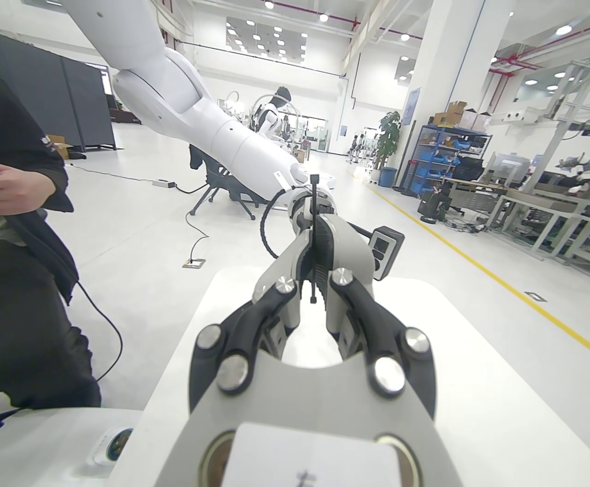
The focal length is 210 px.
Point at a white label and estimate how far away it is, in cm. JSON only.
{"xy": [267, 455], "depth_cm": 4.3}
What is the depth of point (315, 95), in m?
6.485
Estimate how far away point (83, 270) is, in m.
1.347
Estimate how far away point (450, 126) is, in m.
4.203
